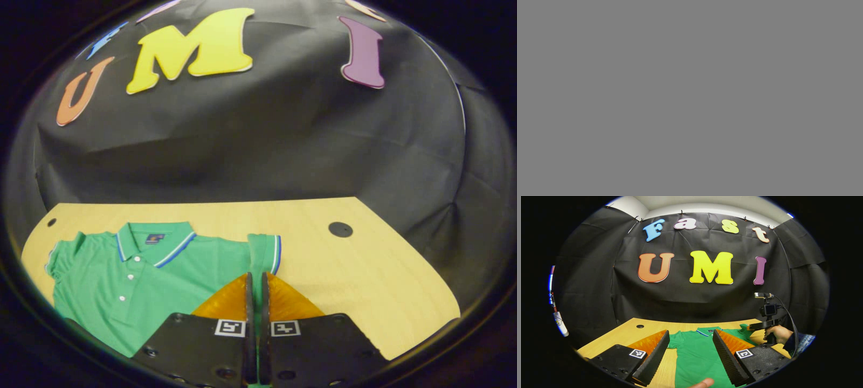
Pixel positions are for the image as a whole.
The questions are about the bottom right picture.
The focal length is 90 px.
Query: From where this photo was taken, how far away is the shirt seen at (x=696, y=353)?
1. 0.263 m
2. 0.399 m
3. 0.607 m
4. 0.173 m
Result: 1
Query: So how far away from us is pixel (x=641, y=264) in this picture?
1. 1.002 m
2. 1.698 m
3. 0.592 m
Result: 3
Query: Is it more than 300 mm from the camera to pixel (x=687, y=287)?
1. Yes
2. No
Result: 1
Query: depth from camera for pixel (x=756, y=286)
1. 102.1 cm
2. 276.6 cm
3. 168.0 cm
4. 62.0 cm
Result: 4
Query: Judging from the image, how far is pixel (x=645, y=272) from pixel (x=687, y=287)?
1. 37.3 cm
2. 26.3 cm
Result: 1
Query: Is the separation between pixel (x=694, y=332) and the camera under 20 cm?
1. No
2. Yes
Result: 1
